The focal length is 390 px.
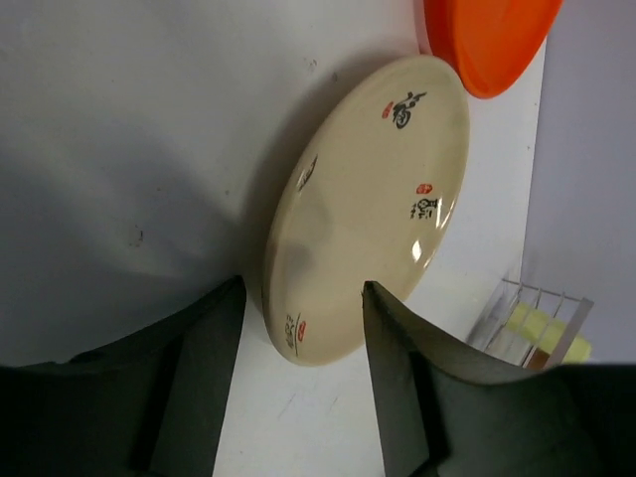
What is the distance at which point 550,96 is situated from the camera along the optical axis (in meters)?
0.334

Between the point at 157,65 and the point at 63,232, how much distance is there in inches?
1.89

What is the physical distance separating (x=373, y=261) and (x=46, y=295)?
157mm

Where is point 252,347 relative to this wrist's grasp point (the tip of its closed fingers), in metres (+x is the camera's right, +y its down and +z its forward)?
(-0.023, 0.030, 0.027)

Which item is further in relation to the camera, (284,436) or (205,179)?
(284,436)

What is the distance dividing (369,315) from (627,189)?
376mm

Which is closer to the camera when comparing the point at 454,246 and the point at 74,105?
the point at 74,105

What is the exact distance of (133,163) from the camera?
0.336 feet

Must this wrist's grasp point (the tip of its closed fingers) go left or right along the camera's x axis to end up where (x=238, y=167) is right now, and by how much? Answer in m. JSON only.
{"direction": "left", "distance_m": 0.020}

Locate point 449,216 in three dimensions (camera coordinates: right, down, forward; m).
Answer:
(0.084, -0.016, 0.246)

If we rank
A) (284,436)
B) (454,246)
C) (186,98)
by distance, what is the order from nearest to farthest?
1. (186,98)
2. (284,436)
3. (454,246)

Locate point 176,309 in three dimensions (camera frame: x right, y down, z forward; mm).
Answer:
(-48, 24, 134)

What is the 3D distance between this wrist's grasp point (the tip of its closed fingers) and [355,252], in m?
0.059

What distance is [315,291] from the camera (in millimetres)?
188

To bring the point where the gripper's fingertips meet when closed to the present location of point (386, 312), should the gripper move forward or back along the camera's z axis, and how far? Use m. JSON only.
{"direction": "back", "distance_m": 0.042}

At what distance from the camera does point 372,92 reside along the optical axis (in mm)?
148

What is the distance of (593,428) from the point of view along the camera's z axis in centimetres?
3.0

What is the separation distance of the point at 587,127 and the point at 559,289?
0.378 meters

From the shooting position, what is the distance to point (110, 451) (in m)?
0.061

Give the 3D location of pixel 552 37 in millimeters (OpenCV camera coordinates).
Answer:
(177, -154, 290)

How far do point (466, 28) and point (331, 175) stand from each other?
0.331 feet

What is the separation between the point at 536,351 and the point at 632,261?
16.1 cm

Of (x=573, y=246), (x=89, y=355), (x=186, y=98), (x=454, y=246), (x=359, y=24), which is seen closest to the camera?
(x=89, y=355)

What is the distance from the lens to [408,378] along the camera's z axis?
0.239ft

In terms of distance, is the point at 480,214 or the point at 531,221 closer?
the point at 480,214

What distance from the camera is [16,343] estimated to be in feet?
0.325

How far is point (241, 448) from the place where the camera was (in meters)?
0.207
